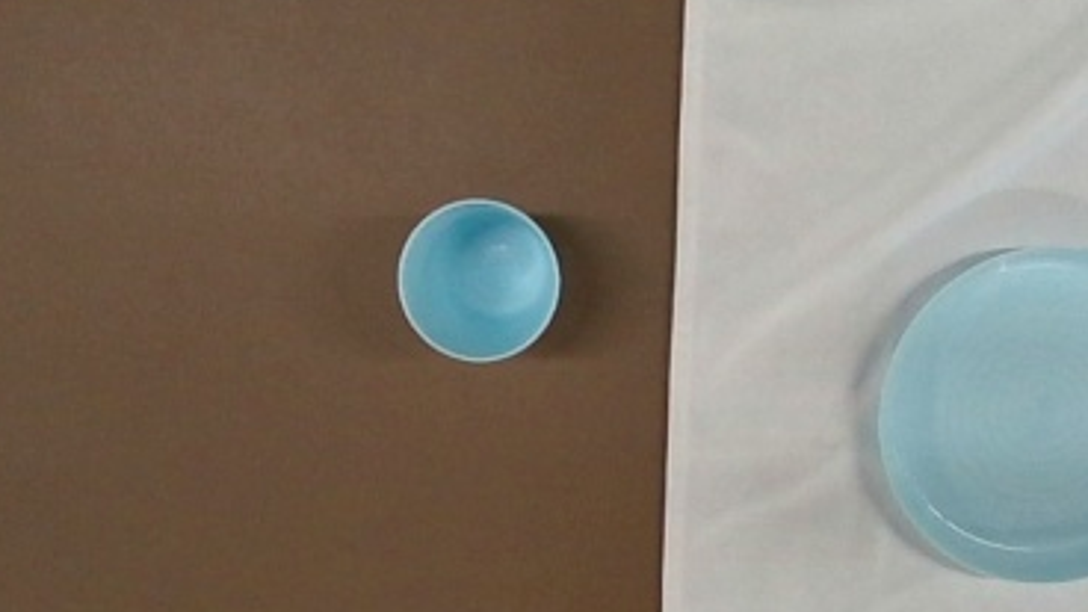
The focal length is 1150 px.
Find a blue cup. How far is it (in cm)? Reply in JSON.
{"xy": [480, 279], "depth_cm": 62.0}
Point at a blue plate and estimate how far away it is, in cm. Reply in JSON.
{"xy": [1051, 412], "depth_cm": 62.3}
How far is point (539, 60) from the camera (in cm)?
60.8
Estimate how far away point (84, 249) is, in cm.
62.2
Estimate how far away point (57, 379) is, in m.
0.632
